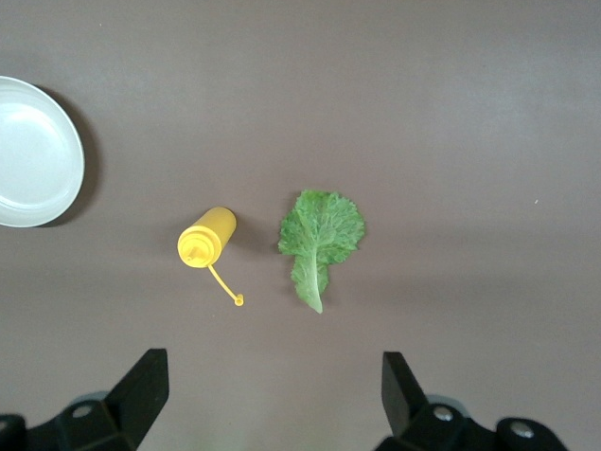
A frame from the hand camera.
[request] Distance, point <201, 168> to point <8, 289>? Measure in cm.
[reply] ~35.6 cm
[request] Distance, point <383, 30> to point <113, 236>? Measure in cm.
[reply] ~47.7 cm
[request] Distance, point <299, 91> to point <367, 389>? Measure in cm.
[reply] ~47.6 cm
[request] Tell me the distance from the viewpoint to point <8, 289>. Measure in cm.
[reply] ~55.6 cm
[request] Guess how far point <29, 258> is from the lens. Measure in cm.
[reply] ~54.5 cm
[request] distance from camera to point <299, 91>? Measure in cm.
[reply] ~49.6 cm
